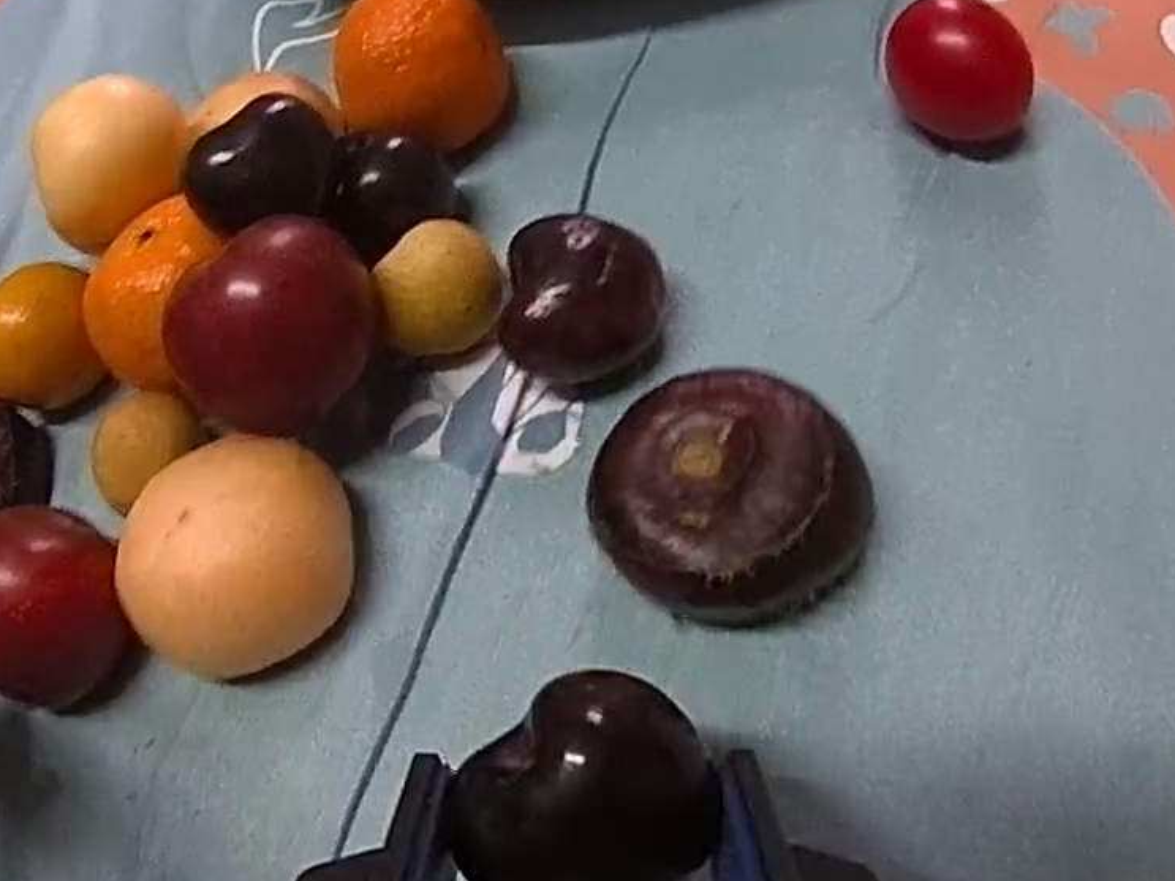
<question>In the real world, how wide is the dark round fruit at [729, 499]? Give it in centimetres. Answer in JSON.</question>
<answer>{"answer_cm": 3.9}</answer>
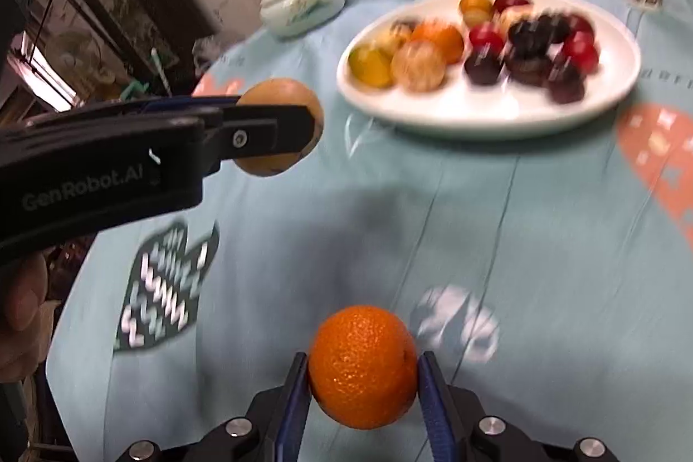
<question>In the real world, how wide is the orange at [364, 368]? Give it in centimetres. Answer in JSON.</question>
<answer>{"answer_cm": 3.6}</answer>
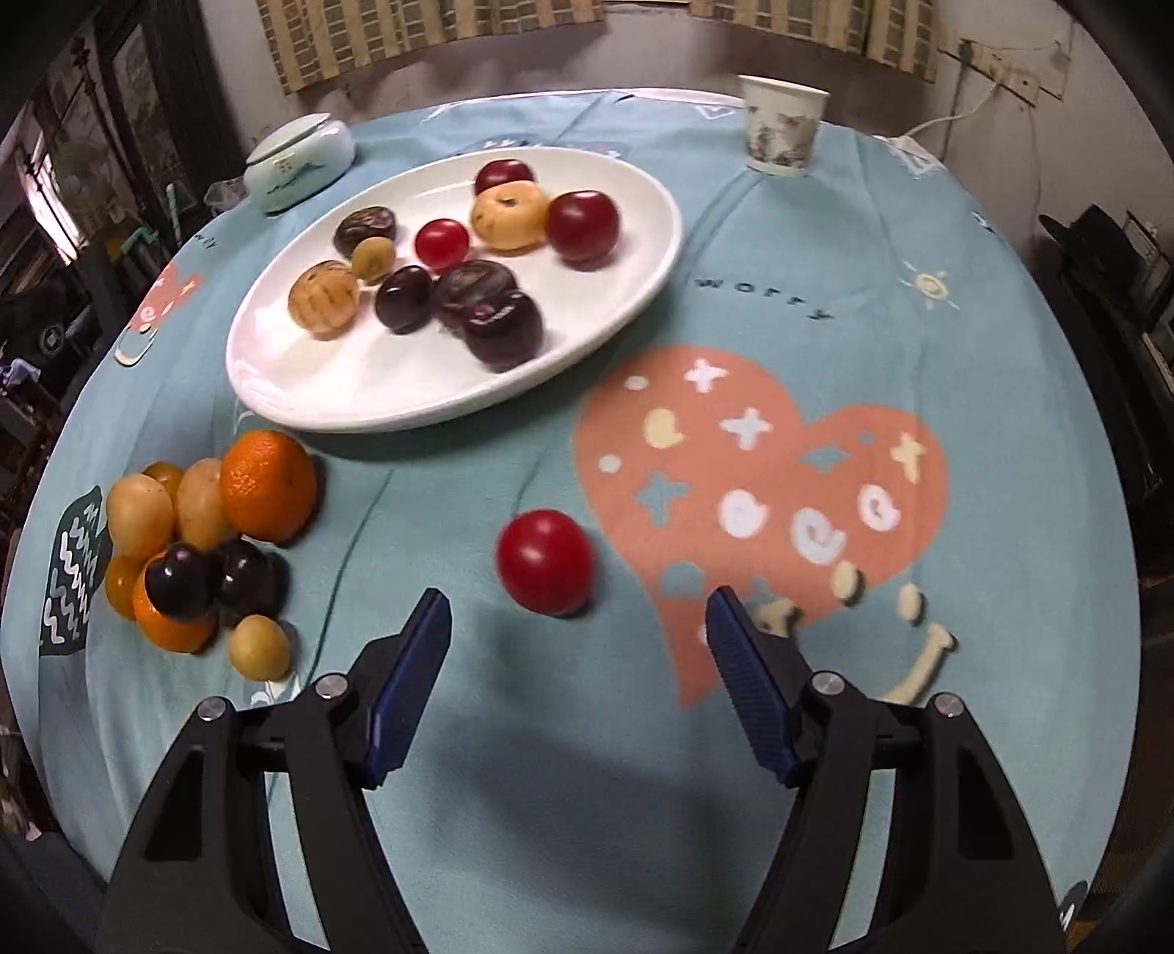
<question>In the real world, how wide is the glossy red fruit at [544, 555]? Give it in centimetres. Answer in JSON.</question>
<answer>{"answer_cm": 2.9}</answer>
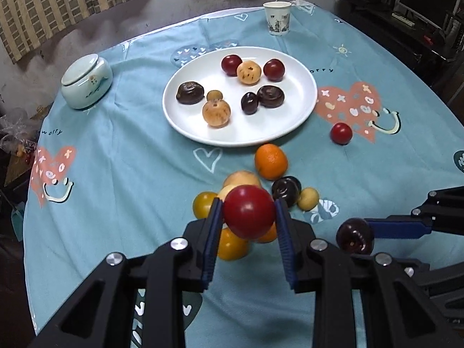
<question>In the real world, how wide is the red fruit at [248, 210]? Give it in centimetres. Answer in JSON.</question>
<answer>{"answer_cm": 2.9}</answer>
